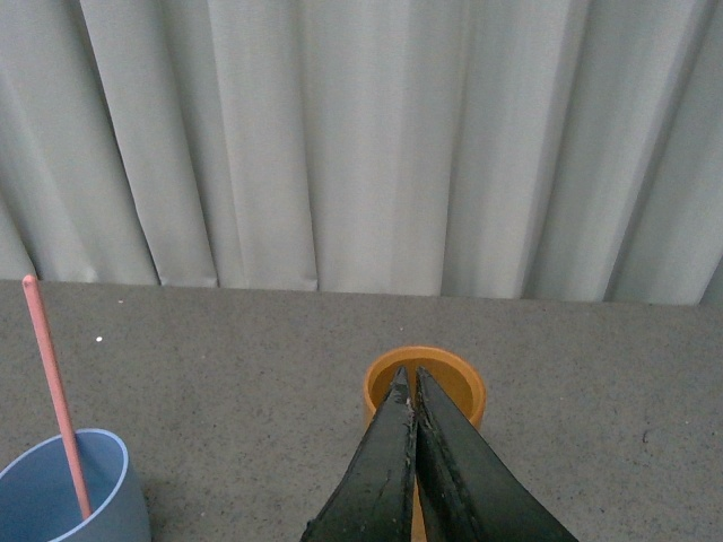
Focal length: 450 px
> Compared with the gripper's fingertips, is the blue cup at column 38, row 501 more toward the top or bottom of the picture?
Bottom
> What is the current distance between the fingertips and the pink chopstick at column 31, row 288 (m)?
0.267m
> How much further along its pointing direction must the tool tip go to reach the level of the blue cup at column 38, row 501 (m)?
0.101m
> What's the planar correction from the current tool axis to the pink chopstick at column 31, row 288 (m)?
Left: 0.208m; down: 0.071m
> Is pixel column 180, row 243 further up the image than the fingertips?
Yes
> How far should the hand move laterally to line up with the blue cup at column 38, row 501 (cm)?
Left: 21.8cm
